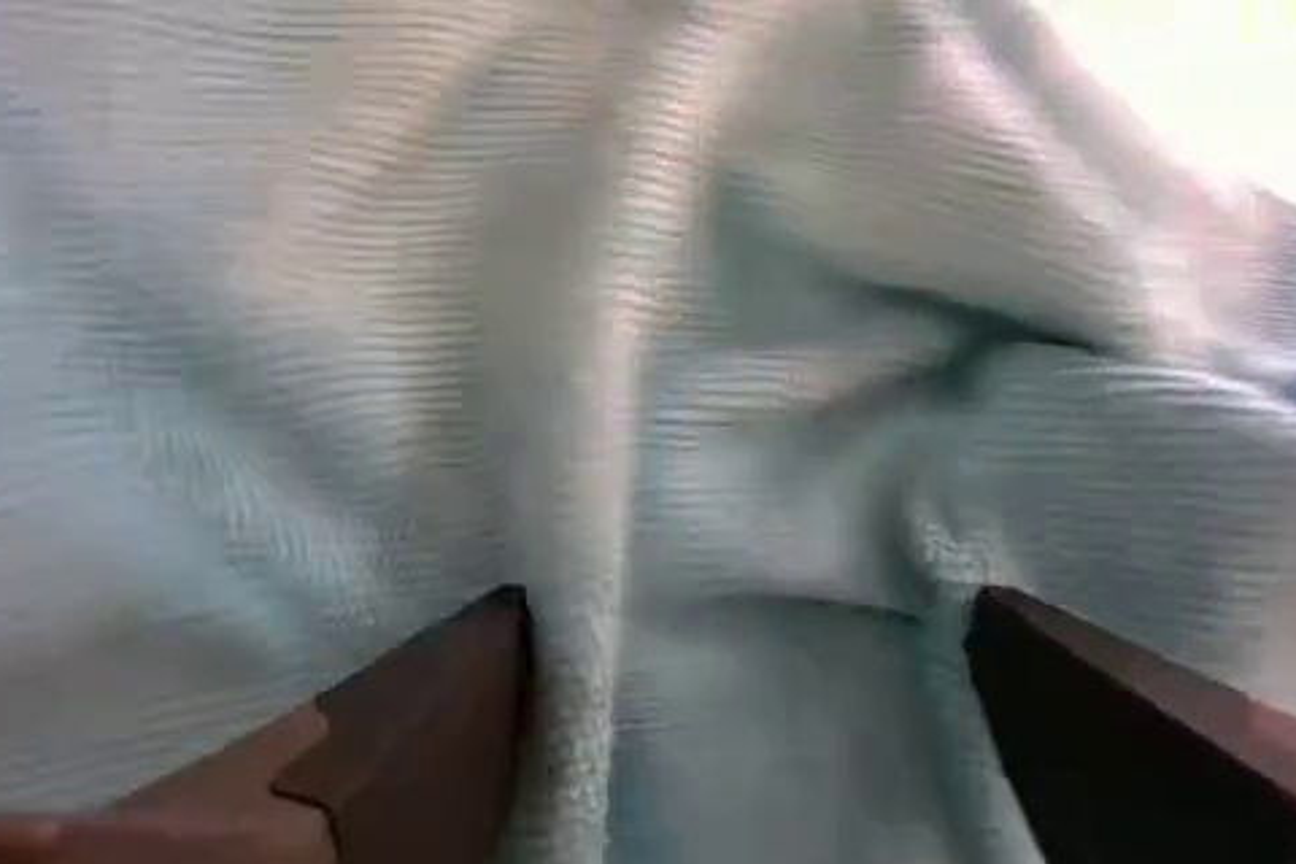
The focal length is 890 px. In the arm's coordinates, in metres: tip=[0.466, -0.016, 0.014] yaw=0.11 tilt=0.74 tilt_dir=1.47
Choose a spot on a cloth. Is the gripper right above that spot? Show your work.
Cloth: at (719, 314)
Spot straight below the gripper: (758, 654)
Gap right in the image: about -0.007 m
Gap up in the image: about 0.047 m
Image right, in the arm's axes = (cos(yaw), sin(yaw)) = (cos(0.11), sin(0.11)) = (0.994, 0.110)
Image up, in the arm's axes = (-sin(yaw), cos(yaw)) = (-0.110, 0.994)
Move = gap right * image right + gap up * image up = -0.007 * (0.994, 0.110) + 0.047 * (-0.110, 0.994) = (-0.012, 0.046) m
New position = tip + move = (0.466, -0.016) + (-0.012, 0.046) = (0.454, 0.030) m
Distance to move = sqrt((-0.012)^2 + 0.046^2) = 0.048 m
Lined up (within 0.02 m)? 0.048 >= 0.02, so no
